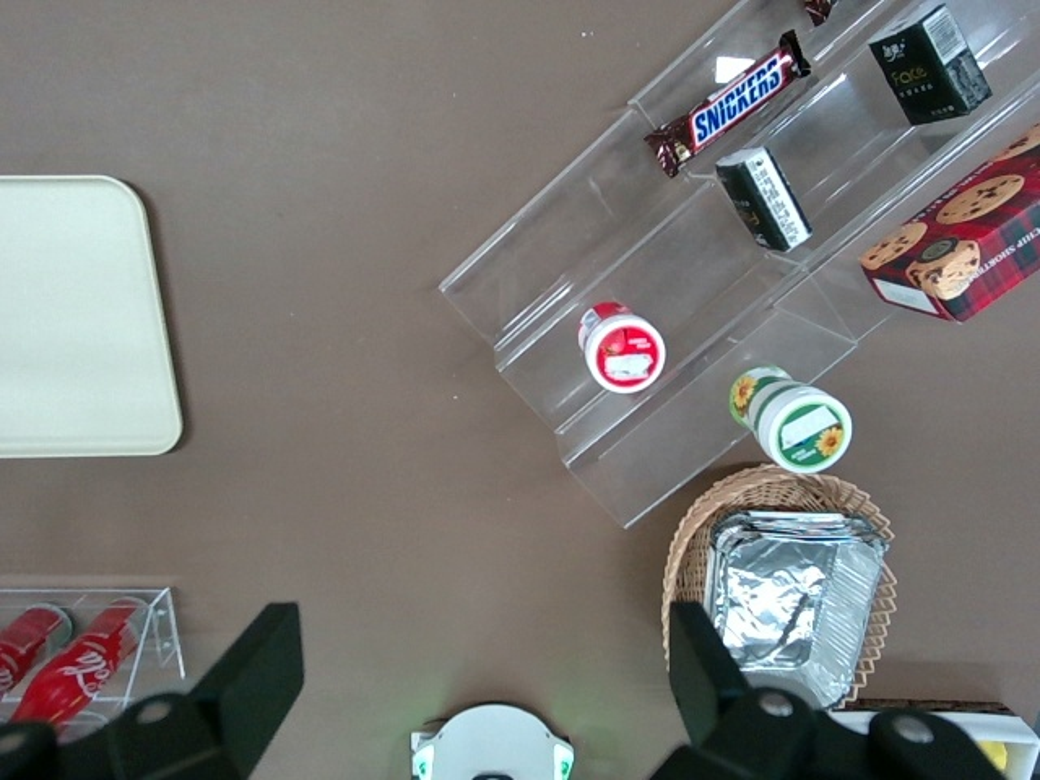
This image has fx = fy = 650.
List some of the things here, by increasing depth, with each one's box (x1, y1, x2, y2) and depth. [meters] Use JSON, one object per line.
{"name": "white round container", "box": [730, 367, 853, 473], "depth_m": 0.376}
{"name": "white round container", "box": [578, 302, 666, 393], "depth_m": 0.396}
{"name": "chocolate bar", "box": [717, 148, 812, 252], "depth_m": 0.434}
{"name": "chocolate bar", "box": [645, 31, 811, 177], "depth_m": 0.492}
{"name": "clear plastic bin", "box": [440, 0, 1040, 525], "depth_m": 0.579}
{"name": "wicker basket", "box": [661, 465, 895, 705], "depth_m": 0.646}
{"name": "foil wrapped package", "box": [705, 512, 887, 708], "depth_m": 0.650}

